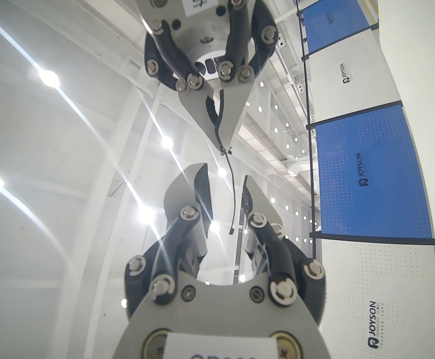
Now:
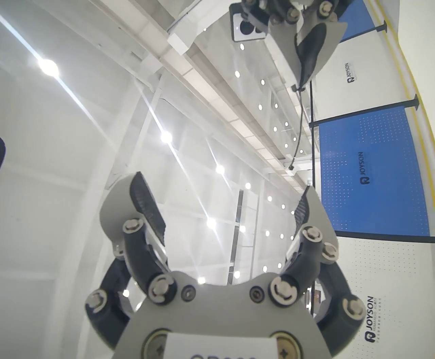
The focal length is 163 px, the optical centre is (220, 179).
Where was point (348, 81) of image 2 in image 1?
[344, 81]
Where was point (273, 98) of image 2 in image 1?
[273, 100]
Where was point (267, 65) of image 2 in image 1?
[265, 67]
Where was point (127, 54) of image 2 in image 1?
[126, 63]
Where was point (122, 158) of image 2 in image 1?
[124, 165]
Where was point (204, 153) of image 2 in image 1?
[204, 157]
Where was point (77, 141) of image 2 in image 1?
[79, 150]
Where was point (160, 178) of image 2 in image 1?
[162, 183]
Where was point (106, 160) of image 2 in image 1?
[108, 168]
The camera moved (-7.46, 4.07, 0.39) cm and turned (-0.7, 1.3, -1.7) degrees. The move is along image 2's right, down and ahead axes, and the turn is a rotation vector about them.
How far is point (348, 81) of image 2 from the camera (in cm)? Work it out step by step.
In image 1: (344, 81)
Lens distortion: too large to triangulate
Depth by eye ~ 200.7 cm
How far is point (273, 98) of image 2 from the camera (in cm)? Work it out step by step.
In image 1: (273, 100)
Lens distortion: small
Corrected for the turn = (273, 100) rotated by (0.7, -1.3, 1.7) degrees = (272, 100)
Disparity in y = 100 - 98 = 2 px, too small to triangulate
Depth by eye ~ 577.0 cm
